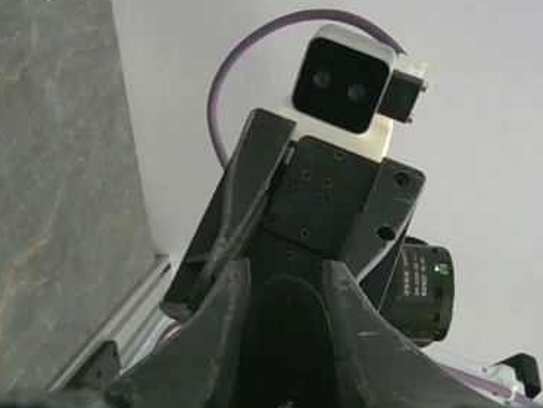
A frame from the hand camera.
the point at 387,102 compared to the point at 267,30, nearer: the point at 387,102
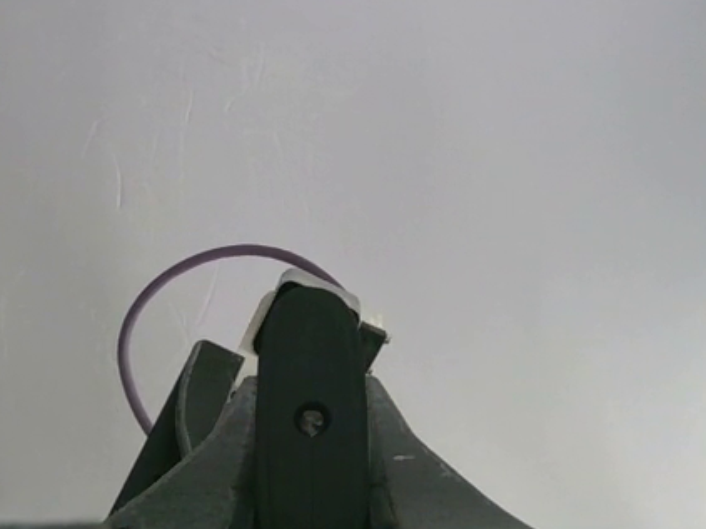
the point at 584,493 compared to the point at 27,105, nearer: the point at 27,105
